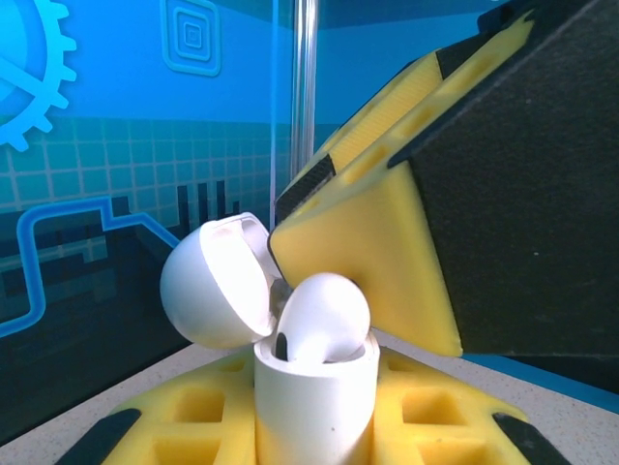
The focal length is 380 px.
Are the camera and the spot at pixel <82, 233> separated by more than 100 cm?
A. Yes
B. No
B. No
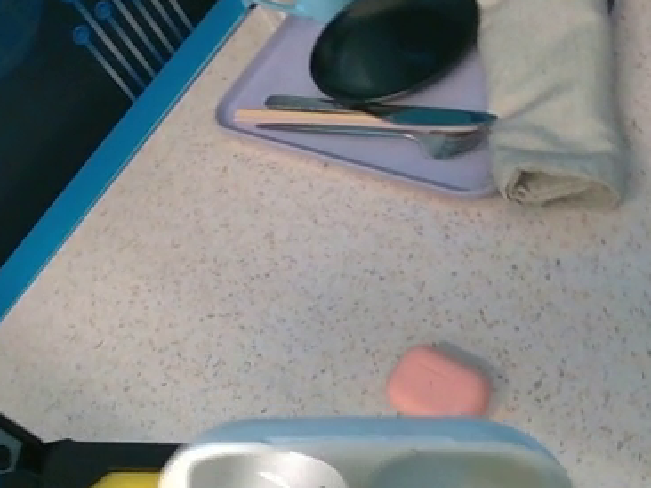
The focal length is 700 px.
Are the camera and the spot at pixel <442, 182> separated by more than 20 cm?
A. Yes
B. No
A. Yes
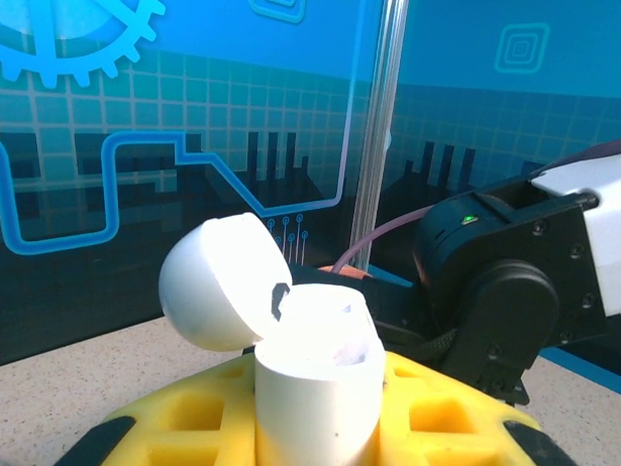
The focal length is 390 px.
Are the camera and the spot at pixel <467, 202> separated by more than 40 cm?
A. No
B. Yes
A. No
